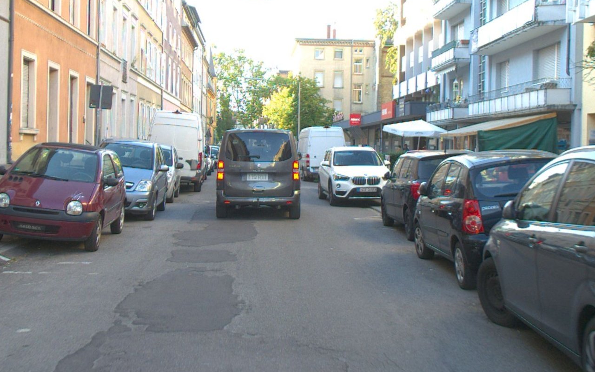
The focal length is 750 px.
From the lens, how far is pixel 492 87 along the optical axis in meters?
34.3

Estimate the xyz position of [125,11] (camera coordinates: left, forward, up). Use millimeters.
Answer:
(7941, 34101, 7697)

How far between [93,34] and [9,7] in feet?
32.0

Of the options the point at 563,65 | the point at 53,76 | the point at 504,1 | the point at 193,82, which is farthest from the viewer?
the point at 193,82

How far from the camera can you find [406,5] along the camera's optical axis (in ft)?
261

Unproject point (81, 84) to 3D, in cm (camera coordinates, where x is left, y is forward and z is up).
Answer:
(750, 2567, 335)

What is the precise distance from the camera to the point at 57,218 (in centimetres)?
1028

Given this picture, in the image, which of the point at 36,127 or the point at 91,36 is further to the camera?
the point at 91,36

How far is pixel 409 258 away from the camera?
11161 millimetres

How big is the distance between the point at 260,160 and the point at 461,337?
9.38 metres

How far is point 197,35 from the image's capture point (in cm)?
7678

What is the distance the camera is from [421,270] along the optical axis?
9.99m

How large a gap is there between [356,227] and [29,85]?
10.4 meters

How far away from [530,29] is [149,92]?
912 inches

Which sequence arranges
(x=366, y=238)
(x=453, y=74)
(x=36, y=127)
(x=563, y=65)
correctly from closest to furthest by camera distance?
(x=366, y=238), (x=36, y=127), (x=563, y=65), (x=453, y=74)

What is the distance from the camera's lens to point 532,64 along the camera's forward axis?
2941 cm

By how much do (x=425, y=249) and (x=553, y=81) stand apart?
16.7m

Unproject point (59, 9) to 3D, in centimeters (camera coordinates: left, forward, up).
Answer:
(729, 2253, 515)

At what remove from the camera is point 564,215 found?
5.48 metres

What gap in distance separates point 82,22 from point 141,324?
20964 millimetres

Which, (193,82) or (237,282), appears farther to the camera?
(193,82)

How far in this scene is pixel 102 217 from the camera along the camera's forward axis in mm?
11026

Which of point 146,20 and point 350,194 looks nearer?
point 350,194
